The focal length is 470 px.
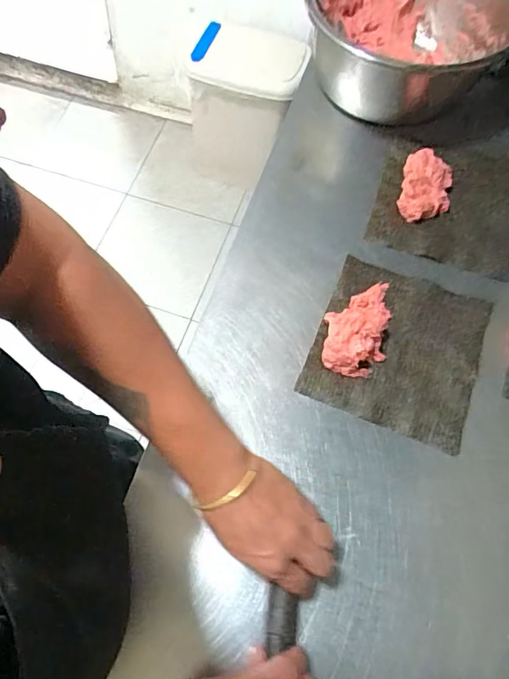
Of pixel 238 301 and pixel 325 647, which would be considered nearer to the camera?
pixel 325 647

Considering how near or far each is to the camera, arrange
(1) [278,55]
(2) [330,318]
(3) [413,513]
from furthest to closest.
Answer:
(1) [278,55]
(2) [330,318]
(3) [413,513]

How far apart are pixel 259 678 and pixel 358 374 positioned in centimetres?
32.1

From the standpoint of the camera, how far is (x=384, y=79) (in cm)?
66.1

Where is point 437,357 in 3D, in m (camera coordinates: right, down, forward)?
(0.206, 0.023, 0.580)

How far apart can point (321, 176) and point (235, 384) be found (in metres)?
0.335

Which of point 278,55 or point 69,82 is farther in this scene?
point 69,82

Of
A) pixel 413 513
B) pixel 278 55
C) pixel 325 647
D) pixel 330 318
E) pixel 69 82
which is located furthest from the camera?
pixel 69 82

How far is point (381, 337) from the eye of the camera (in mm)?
560

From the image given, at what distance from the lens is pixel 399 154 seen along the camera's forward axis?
716 mm

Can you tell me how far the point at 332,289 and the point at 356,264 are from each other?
0.173ft

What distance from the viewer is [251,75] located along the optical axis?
52.97 inches

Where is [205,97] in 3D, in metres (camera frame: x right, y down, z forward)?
(-0.152, -0.693, 1.404)

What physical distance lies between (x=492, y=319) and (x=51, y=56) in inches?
89.27

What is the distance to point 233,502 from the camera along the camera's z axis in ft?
1.269

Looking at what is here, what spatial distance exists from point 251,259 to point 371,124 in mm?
300

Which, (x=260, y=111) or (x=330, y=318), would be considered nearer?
(x=330, y=318)

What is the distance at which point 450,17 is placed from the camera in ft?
2.575

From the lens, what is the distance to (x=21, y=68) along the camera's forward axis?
5.854 feet

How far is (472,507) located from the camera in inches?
19.82

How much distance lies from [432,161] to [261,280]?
283mm

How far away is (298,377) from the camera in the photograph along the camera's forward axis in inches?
21.79

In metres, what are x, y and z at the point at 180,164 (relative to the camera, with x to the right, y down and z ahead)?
(-0.281, -0.634, 1.747)
